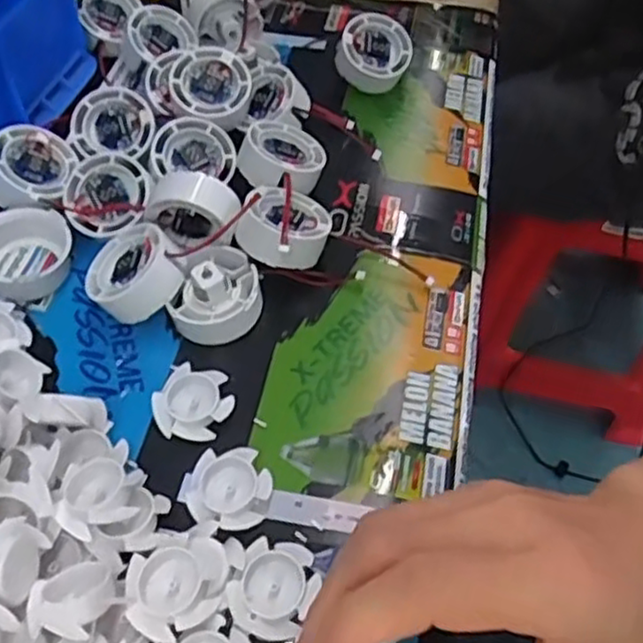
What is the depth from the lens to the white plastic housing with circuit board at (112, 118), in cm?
46.9
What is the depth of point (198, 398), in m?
0.364
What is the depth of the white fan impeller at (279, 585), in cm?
31.3
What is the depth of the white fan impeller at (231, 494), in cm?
34.2
